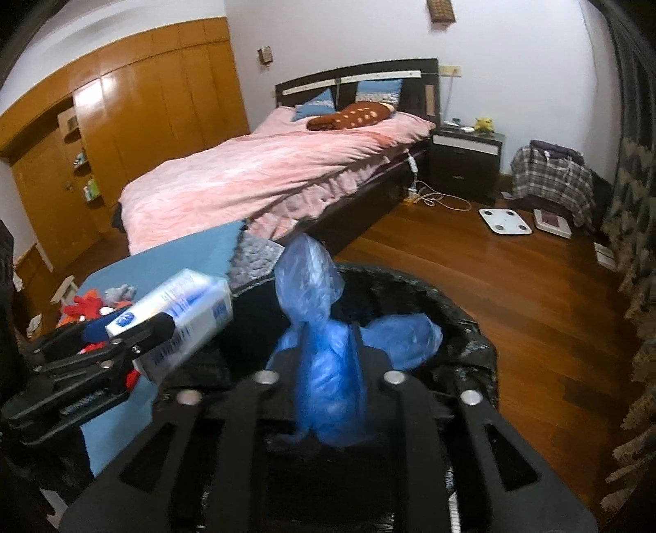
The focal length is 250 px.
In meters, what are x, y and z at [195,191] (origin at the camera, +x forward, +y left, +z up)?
(0.773, 0.475, 0.275)

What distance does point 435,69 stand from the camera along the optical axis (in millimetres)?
1322

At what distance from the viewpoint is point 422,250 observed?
117.5cm

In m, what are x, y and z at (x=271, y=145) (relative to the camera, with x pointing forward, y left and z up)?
(1.267, 0.326, 0.695)

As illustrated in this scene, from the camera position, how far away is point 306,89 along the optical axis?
2.151m

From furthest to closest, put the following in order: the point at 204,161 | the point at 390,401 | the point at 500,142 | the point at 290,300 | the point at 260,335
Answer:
the point at 204,161, the point at 500,142, the point at 260,335, the point at 290,300, the point at 390,401

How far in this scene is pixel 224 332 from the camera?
0.299m

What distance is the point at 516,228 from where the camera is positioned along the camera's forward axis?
1.169 meters

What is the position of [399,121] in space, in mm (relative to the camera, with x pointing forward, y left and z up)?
(1462, -481, 1010)

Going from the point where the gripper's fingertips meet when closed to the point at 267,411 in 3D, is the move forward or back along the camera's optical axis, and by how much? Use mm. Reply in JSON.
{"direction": "back", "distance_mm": 67}

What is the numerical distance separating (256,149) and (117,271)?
1.015 m

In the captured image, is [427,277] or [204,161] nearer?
[427,277]

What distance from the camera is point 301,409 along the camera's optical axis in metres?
0.065

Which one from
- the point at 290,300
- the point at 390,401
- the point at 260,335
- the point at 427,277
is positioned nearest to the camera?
the point at 390,401

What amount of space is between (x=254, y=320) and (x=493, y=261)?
1.134 metres

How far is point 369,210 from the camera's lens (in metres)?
1.326

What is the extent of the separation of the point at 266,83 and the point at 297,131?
1735mm

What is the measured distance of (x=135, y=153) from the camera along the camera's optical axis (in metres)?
2.128

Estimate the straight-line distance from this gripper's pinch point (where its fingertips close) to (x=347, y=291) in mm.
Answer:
216

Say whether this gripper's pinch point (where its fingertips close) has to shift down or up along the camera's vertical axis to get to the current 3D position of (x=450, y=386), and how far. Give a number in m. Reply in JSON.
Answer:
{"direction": "down", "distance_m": 0.066}

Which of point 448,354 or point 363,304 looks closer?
point 448,354

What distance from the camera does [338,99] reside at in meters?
1.963

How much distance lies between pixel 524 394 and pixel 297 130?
6.643 ft

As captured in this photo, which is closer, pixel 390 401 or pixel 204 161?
pixel 390 401

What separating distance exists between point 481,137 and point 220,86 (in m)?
3.299

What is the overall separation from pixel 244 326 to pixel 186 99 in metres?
3.497

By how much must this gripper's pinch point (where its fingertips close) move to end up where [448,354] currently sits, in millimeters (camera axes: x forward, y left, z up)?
(90, -117, -48)
